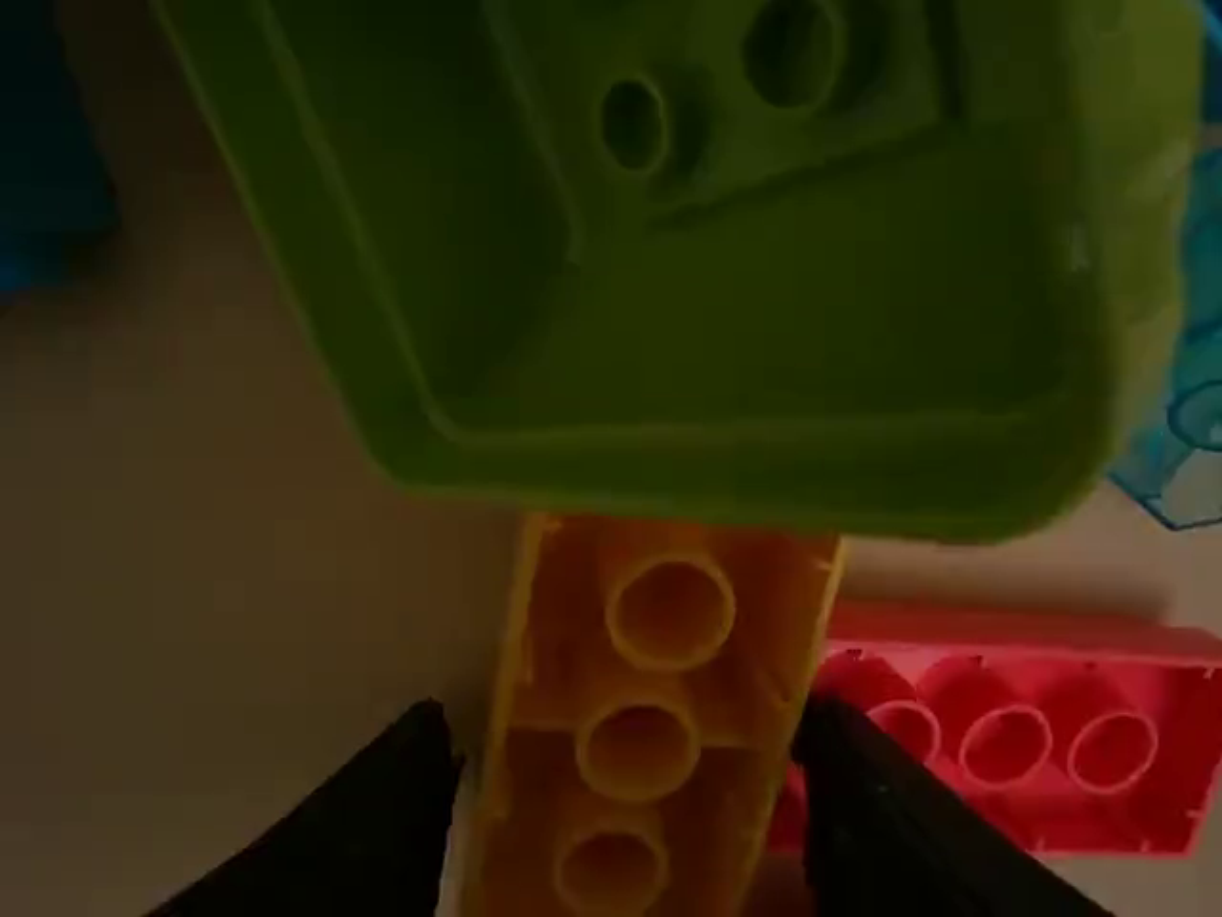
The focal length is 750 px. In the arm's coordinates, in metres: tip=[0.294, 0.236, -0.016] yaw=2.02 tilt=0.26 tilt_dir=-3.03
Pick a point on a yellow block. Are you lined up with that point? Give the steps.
Yellow block: pixel (640, 751)
Where the gripper would land: (631, 736)
Gap right in the picture ≈ 0.000 m
Gap up in the picture ≈ 0.007 m (measured in the arm's xy plane; from this camera angle, the point appears below the landing spot)
Picture right, in the arm's axes = (cos(yaw), sin(yaw)) = (cos(2.02), sin(2.02)) = (-0.434, 0.901)
Picture up, in the arm's axes = (-sin(yaw), cos(yaw)) = (-0.901, -0.434)
Move = gap right * picture right + gap up * picture up = 0.000 * (-0.434, 0.901) + 0.007 * (-0.901, -0.434) = (-0.006, -0.003) m
Target = tip + move = (0.294, 0.236) + (-0.006, -0.003) = (0.288, 0.233) m
Length of the move = sqrt((-0.006)^2 + (-0.003)^2) = 0.007 m
Lined up (within 0.02 m)? 0.007 < 0.02, so yes
